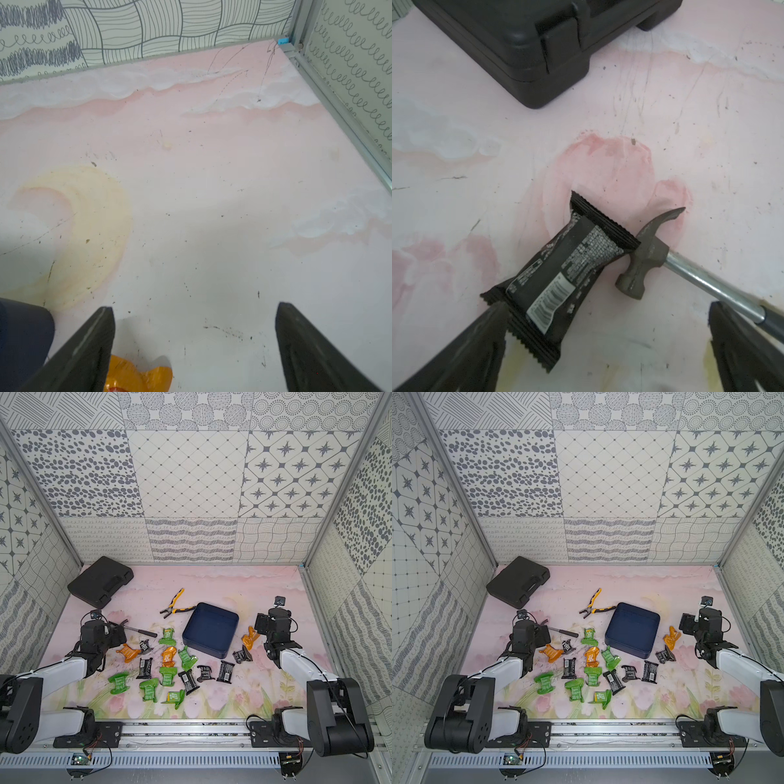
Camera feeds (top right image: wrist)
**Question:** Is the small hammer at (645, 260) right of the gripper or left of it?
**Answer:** Right

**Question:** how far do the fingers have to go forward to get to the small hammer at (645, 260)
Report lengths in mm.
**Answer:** About 40 mm

